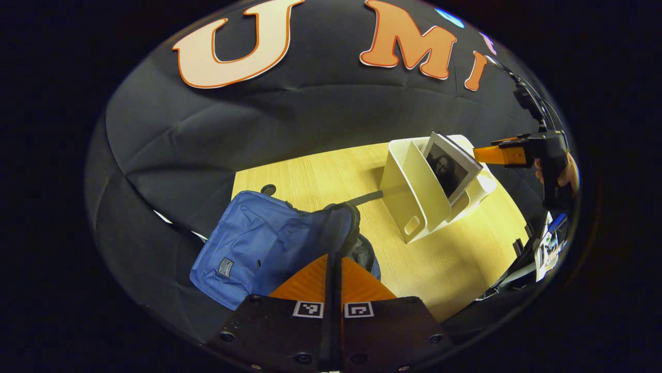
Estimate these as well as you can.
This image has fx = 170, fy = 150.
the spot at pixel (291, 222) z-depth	36.5 centimetres
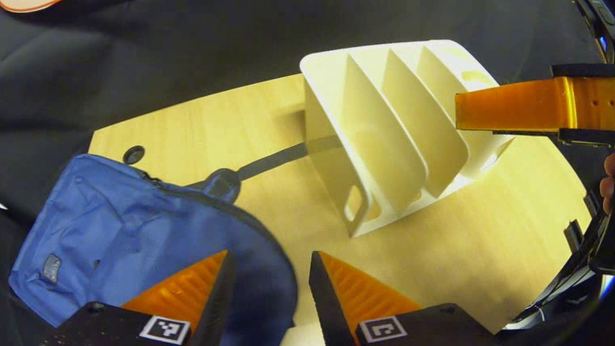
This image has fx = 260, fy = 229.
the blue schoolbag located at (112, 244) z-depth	26.8 centimetres
